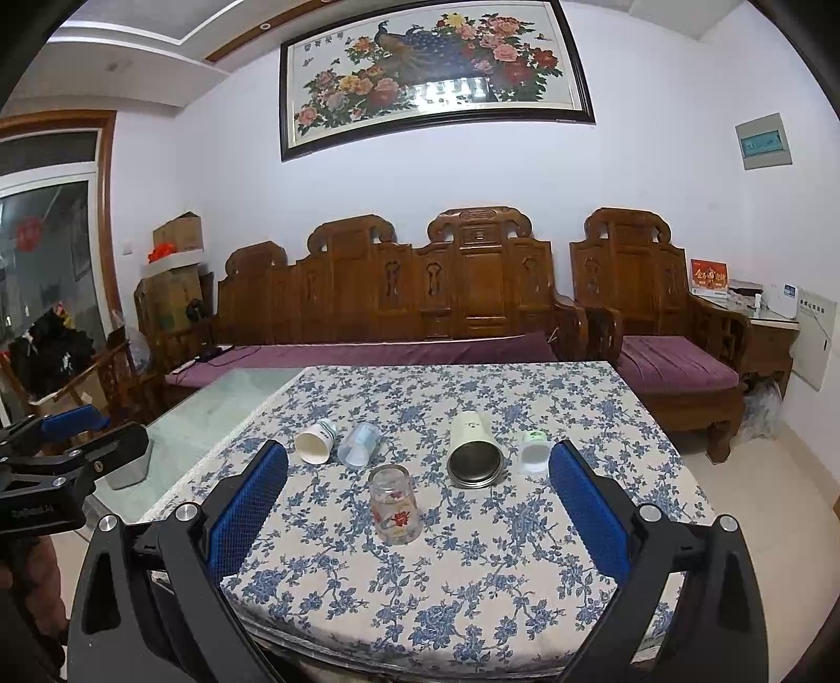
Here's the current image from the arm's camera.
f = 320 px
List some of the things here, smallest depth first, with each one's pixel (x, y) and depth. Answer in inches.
clear glass jar: [397, 519]; 14.8 in
white paper cup: [535, 448]; 19.3 in
white paper cup: [475, 459]; 19.9 in
white paper cup: [314, 445]; 22.6 in
clear plastic cup: [356, 450]; 22.6 in
wooden armchair: [681, 353]; 41.2 in
wooden sofa: [481, 272]; 60.8 in
cardboard box: [166, 296]; 63.6 in
cardboard box: [184, 231]; 68.6 in

